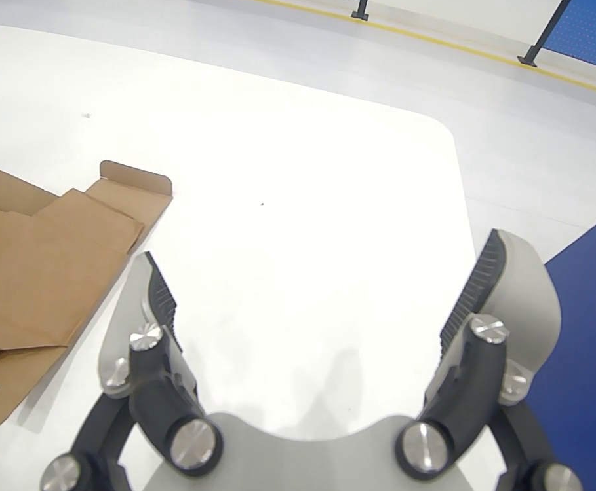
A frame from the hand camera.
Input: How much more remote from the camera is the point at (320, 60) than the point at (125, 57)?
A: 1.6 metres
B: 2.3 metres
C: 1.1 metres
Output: A: 1.6 metres
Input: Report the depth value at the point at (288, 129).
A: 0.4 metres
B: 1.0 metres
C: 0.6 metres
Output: A: 0.4 metres
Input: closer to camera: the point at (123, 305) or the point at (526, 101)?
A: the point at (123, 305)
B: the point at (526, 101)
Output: A: the point at (123, 305)
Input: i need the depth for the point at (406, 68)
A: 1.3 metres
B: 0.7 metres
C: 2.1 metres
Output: C: 2.1 metres
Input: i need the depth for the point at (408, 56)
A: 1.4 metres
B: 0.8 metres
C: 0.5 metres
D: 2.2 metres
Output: D: 2.2 metres
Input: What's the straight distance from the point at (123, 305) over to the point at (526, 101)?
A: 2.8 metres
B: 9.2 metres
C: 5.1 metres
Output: A: 2.8 metres
